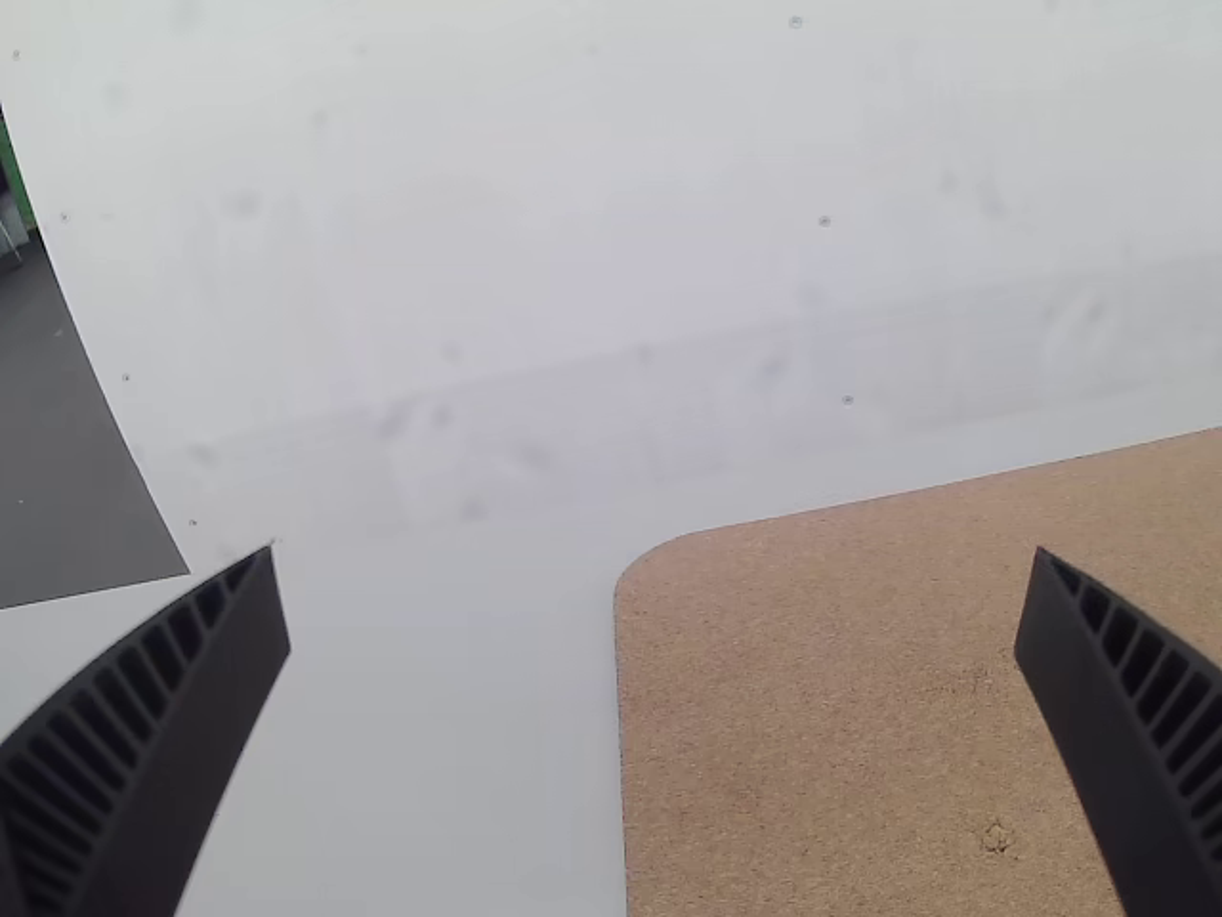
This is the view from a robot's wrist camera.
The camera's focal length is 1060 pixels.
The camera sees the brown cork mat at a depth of 0.365 metres.
